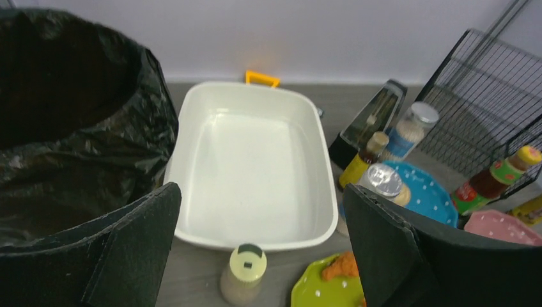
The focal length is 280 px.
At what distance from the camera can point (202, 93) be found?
57.8cm

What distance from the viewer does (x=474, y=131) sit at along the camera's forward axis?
79.0 cm

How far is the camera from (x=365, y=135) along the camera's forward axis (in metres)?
0.547

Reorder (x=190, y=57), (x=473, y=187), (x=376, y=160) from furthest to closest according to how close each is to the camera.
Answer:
(x=190, y=57)
(x=473, y=187)
(x=376, y=160)

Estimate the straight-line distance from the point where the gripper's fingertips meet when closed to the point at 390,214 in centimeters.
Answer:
6.9

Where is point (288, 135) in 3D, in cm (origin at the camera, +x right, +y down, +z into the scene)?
(4.1, -4.2, 63.5)

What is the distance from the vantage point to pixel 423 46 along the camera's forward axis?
0.815m

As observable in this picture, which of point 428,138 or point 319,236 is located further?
point 428,138

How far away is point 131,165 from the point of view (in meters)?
0.300

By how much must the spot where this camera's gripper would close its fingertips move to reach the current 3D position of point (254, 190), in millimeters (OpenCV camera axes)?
(-28, 52, 379)

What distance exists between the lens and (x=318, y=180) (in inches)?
20.35

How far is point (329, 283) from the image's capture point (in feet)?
1.439

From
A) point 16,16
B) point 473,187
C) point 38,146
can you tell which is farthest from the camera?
point 473,187

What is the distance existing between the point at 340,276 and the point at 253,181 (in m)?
0.228

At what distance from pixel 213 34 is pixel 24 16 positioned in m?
0.375

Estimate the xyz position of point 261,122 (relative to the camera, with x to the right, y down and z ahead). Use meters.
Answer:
(-0.021, -0.073, 0.644)

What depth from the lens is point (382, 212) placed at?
0.332 ft

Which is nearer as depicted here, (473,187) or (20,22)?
(20,22)

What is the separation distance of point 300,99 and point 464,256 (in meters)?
0.570

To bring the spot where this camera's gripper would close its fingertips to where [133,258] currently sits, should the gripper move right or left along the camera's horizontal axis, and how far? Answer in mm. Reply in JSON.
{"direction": "left", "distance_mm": 44}

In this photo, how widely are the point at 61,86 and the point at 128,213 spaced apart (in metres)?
0.418

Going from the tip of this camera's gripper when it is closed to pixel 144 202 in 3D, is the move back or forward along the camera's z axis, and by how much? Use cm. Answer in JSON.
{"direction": "back", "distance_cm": 4.0}

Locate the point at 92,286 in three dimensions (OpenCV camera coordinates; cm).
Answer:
(-4.7, 3.5, 7.2)

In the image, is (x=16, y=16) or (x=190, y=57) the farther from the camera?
(x=190, y=57)

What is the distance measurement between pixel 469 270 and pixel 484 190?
0.582 m

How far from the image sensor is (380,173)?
417mm

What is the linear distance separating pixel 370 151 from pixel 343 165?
13.1 centimetres
